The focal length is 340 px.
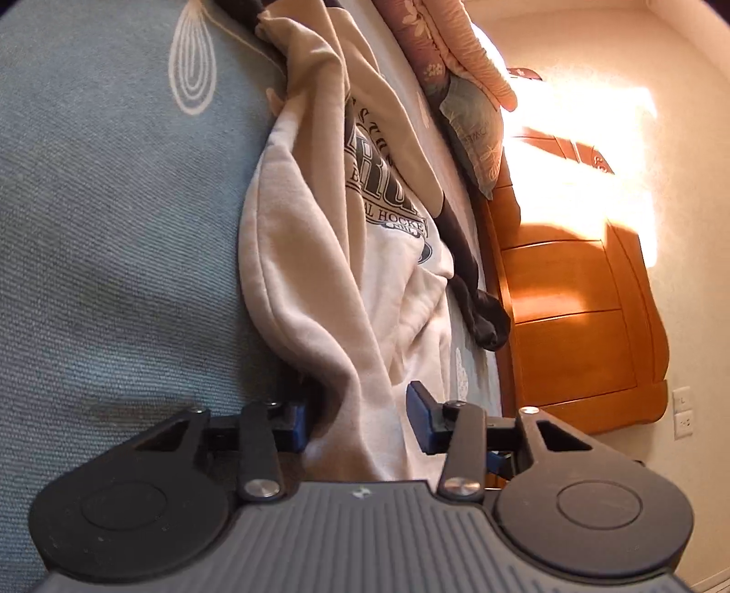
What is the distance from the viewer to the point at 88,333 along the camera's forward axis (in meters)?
0.077

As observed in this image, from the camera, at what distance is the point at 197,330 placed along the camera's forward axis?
11.6 centimetres

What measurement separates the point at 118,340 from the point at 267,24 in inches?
7.84

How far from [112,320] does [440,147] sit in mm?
884

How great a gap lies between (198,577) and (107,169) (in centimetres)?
11.8

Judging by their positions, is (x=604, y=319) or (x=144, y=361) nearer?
(x=144, y=361)

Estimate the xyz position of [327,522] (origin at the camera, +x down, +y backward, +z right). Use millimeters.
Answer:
(37, -51, -6)

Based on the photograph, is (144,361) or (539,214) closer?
(144,361)

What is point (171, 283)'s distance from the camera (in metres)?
0.108

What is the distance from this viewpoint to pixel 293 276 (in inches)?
5.51

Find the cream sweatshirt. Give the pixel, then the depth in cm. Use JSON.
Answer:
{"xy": [320, 274], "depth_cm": 14.3}

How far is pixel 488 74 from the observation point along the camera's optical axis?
0.832 meters

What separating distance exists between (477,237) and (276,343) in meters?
1.056

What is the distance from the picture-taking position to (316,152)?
18.5 centimetres

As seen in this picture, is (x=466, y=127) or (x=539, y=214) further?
(x=539, y=214)

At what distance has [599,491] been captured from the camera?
0.050 m

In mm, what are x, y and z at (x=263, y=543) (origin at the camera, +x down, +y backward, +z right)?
(40, -46, -17)

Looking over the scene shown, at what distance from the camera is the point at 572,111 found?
1.200m
